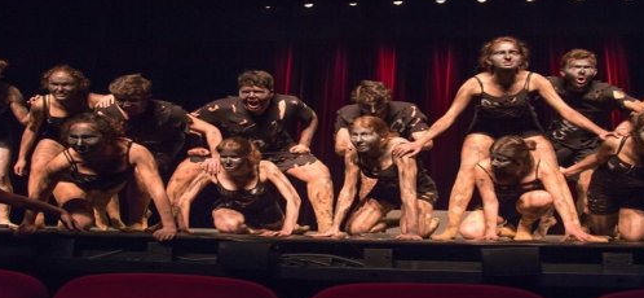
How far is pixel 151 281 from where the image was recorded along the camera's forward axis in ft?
4.51

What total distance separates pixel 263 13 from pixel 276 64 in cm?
74

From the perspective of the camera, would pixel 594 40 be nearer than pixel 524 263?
No

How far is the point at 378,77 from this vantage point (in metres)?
6.03

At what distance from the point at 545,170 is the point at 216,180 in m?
2.07

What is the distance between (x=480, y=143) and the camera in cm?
415

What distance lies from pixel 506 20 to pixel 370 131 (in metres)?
1.98

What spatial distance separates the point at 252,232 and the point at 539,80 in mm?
2046

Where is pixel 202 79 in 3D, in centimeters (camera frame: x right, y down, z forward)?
(-104, -60, 575)

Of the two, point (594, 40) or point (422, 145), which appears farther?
point (594, 40)

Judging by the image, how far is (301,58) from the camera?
237 inches

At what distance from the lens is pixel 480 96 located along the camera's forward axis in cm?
417

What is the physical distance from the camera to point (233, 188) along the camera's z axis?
4.35m

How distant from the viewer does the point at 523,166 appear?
12.6 feet

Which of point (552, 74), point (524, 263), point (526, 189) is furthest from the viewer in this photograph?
point (552, 74)

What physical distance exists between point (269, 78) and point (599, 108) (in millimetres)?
2294

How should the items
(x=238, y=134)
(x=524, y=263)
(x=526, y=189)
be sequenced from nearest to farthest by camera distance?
(x=524, y=263) < (x=526, y=189) < (x=238, y=134)

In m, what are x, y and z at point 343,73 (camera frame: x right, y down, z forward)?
(0.20, -0.70, 6.08)

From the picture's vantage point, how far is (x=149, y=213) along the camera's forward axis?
16.2ft

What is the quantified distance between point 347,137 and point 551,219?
1.52m

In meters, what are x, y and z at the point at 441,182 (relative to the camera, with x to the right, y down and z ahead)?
(1.11, 0.30, 6.06)

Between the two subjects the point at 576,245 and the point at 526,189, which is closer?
the point at 576,245

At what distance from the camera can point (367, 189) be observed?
4.77 m
